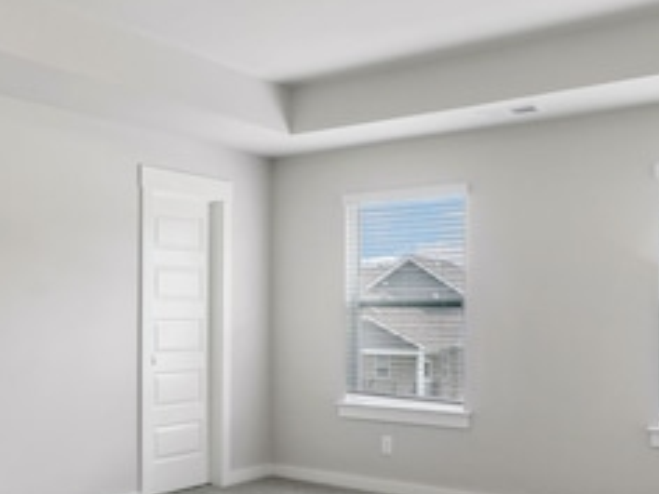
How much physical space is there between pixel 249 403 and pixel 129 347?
4.29ft

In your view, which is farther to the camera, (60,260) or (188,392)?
(188,392)

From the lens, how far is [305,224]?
22.0 feet

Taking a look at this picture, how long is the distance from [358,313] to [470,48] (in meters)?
2.10

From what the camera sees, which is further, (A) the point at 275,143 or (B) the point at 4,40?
(A) the point at 275,143

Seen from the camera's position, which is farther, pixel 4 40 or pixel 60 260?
pixel 60 260

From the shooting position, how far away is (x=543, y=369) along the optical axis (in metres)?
5.70

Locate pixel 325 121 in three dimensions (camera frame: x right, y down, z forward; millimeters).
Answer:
(-47, -771, 5854)

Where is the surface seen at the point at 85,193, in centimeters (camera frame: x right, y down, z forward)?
(-143, -31, 527)

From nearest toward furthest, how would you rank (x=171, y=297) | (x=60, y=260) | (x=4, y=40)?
(x=4, y=40)
(x=60, y=260)
(x=171, y=297)

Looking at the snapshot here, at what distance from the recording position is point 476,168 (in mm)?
6019

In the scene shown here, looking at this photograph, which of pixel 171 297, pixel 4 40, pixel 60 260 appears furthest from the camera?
pixel 171 297

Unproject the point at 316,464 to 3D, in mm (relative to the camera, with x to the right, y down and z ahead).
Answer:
(-100, 1570, 6536)

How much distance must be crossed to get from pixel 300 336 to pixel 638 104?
2688 mm

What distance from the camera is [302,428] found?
6.63m

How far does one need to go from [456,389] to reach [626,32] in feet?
7.98

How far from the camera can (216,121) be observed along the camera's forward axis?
546 cm

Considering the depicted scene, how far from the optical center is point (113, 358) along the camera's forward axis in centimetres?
543

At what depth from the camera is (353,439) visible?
6.38 meters

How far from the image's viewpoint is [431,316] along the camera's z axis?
6.23 metres

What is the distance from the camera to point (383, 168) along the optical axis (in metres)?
6.36

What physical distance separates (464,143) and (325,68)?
1.09 meters

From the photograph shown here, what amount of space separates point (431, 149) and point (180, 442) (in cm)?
254
